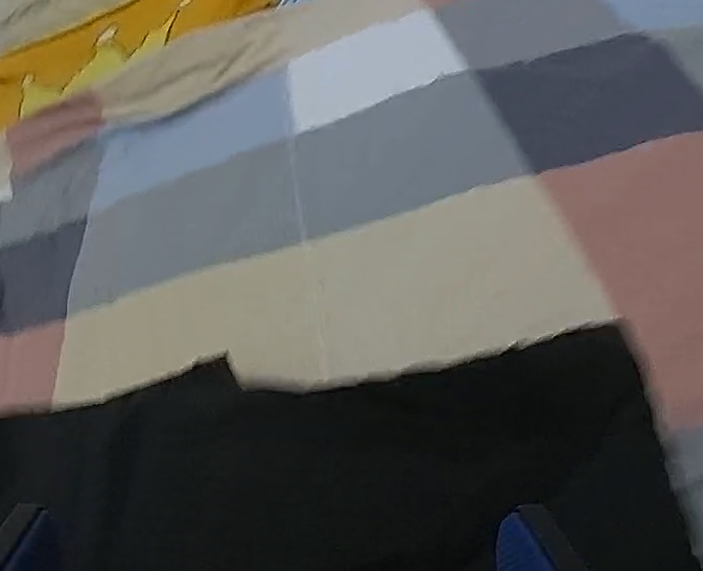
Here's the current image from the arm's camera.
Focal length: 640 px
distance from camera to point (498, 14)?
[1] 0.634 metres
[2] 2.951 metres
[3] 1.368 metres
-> 1
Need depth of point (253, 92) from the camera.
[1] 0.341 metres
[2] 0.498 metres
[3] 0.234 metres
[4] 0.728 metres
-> 4
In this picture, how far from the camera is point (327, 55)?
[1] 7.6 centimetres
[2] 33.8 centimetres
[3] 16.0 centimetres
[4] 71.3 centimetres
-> 4
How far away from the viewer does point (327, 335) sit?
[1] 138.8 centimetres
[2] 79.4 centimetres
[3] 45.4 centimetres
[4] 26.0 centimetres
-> 3
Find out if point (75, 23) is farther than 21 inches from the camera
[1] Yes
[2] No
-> 1
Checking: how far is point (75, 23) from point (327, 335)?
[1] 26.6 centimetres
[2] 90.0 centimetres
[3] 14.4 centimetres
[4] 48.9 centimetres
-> 2
